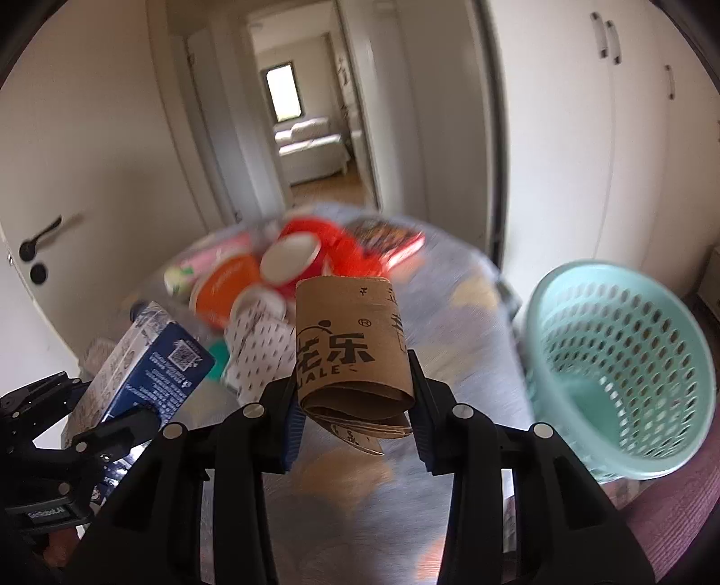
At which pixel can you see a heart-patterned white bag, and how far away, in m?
[261,351], 0.202 m

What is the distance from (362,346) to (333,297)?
0.025m

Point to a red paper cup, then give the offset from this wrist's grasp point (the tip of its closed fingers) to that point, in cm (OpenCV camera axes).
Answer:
[293,258], offset (-5.2, -6.3, 8.5)

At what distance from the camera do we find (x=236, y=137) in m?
1.817

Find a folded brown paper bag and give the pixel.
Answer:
(351, 347)

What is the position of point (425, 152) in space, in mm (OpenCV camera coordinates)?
(247, -510, 902)

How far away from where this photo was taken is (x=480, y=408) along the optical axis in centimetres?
15.4

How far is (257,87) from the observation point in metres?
1.737

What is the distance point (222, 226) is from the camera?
128.5cm

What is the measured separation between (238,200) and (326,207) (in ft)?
6.785

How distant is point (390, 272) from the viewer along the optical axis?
0.283 meters

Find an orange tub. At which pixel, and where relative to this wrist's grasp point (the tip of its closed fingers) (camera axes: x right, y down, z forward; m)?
(225, 288), offset (-0.136, -0.040, 0.130)

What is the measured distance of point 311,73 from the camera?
3.605 metres

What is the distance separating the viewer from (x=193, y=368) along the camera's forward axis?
0.127 metres

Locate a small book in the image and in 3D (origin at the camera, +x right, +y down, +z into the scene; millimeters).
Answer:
(392, 238), at (37, -58, 298)

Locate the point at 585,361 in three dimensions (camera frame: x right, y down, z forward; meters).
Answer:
(0.352, 0.107, 0.314)

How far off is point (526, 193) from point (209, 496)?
628 millimetres

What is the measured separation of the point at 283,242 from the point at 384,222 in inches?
5.78

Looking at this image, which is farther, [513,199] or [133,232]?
[133,232]

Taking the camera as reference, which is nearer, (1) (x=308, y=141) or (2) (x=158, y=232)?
(2) (x=158, y=232)

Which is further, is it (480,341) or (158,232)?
(158,232)

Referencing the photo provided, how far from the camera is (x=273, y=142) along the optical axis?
6.790 ft

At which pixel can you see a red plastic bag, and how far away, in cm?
(351, 252), 24.7 cm
